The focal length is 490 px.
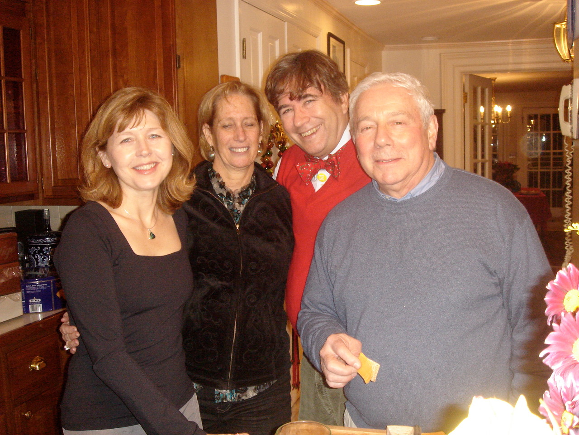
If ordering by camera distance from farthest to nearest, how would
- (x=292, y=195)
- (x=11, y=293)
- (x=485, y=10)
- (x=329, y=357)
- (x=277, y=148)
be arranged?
1. (x=485, y=10)
2. (x=277, y=148)
3. (x=11, y=293)
4. (x=292, y=195)
5. (x=329, y=357)

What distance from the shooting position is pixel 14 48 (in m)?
2.39

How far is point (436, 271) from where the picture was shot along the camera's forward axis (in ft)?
4.06

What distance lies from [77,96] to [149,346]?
157cm

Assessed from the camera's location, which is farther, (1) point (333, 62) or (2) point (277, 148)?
(2) point (277, 148)

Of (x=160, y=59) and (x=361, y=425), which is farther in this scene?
(x=160, y=59)

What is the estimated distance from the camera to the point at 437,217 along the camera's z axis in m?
1.29

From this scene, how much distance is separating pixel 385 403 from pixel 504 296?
1.33 ft

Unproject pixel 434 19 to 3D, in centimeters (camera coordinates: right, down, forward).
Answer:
(135, -183, 457)

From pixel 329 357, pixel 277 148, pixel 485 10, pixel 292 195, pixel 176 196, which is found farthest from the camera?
pixel 485 10

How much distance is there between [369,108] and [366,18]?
352cm

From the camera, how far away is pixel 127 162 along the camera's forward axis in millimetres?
1354

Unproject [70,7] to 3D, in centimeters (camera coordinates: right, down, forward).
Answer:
(-104, -99, 233)

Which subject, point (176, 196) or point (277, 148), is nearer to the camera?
point (176, 196)

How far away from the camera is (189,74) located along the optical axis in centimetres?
223

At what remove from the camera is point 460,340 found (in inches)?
47.3

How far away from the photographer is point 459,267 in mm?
1229

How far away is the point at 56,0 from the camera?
2365 millimetres

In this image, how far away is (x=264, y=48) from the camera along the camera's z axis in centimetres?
308

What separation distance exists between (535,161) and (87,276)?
12178mm

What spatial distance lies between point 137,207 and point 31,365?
4.03 feet

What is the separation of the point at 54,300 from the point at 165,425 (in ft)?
4.92

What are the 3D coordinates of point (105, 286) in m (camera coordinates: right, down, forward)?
(-0.44, 0.17, 1.18)
